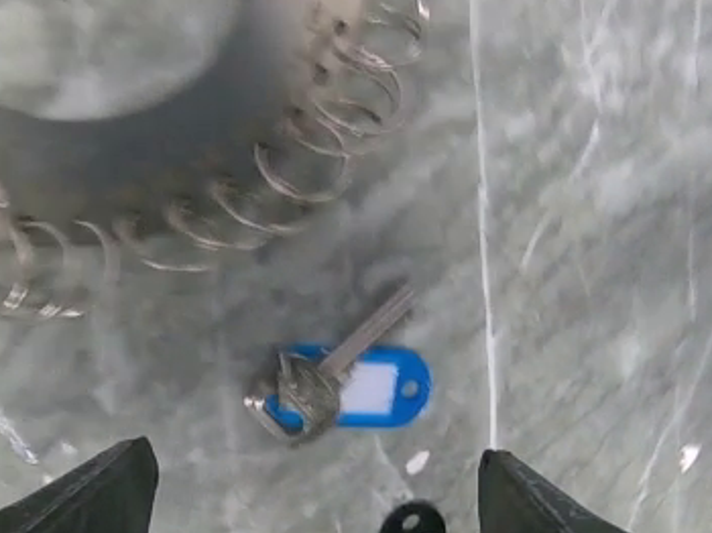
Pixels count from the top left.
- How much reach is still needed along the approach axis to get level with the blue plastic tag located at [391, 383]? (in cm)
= 5.6
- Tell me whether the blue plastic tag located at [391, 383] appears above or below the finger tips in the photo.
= above
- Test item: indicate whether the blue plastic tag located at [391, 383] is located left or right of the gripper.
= right
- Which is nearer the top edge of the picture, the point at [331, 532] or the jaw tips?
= the jaw tips
